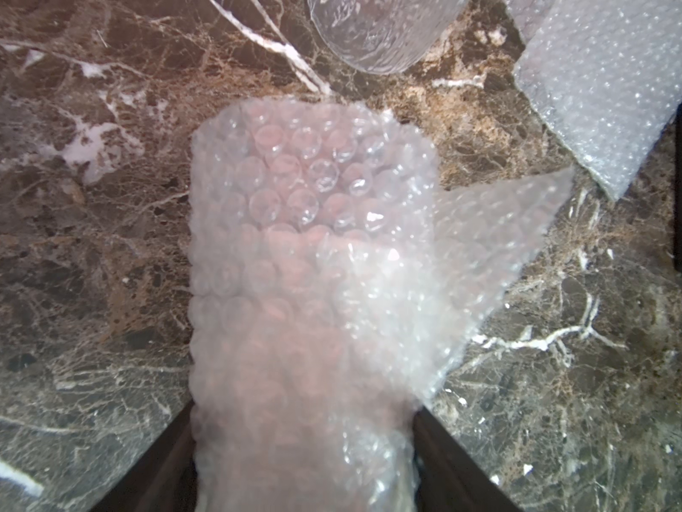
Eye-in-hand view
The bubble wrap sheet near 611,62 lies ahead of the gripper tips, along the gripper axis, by 18.7 centimeters.
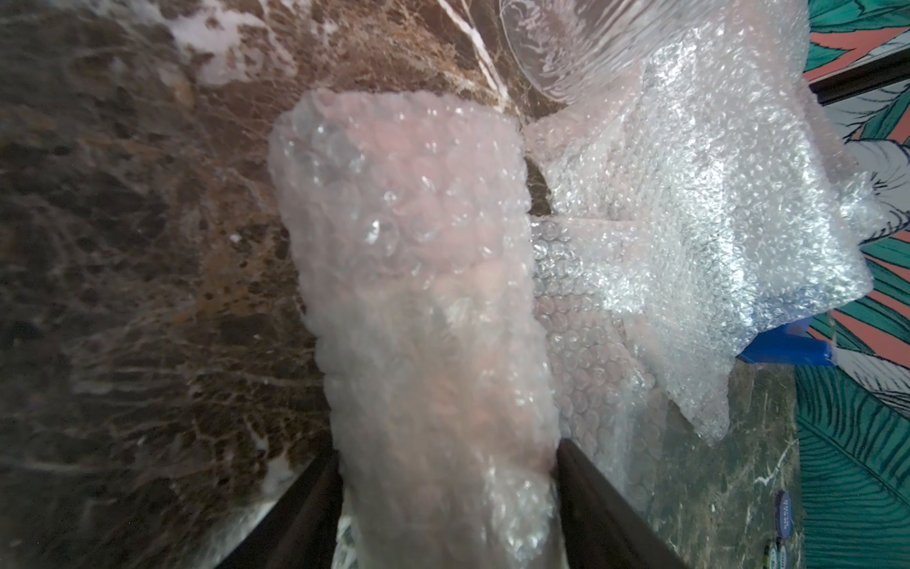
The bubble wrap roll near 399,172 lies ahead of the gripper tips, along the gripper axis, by 1.4 centimeters.
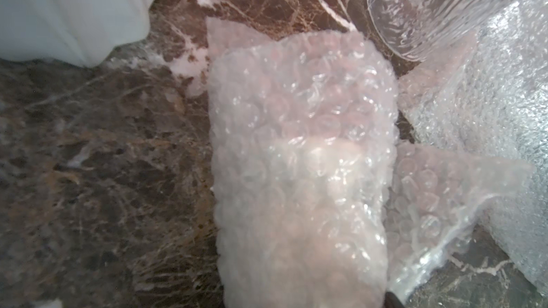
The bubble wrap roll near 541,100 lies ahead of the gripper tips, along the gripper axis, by 18.8 centimeters.
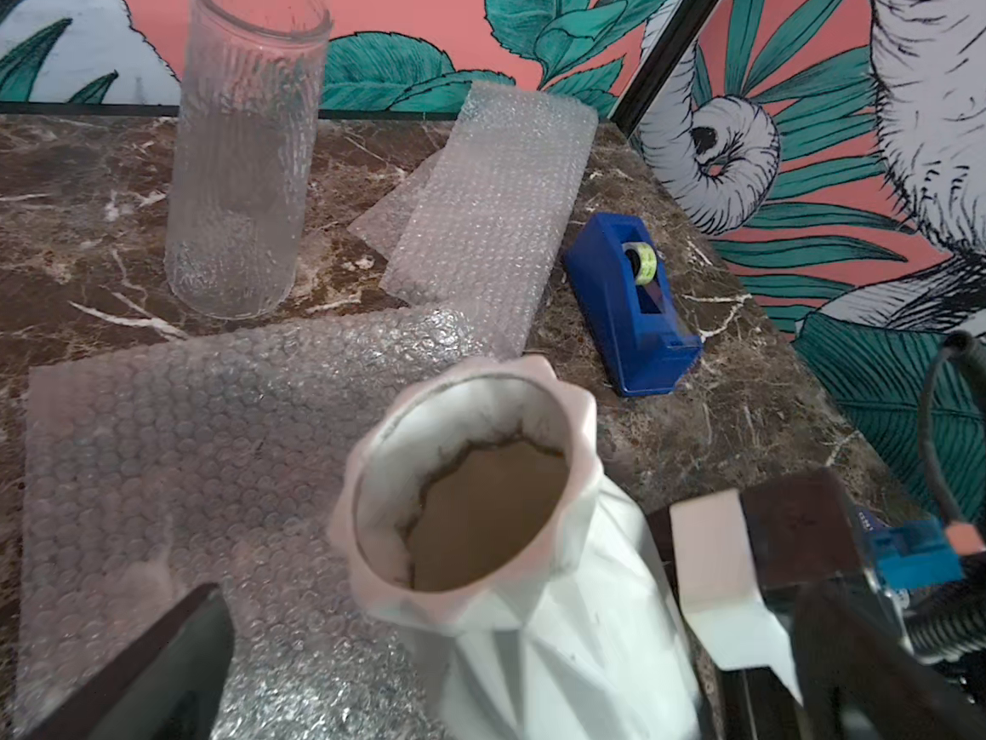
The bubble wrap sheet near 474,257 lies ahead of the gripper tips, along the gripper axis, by 40.6 centimeters.
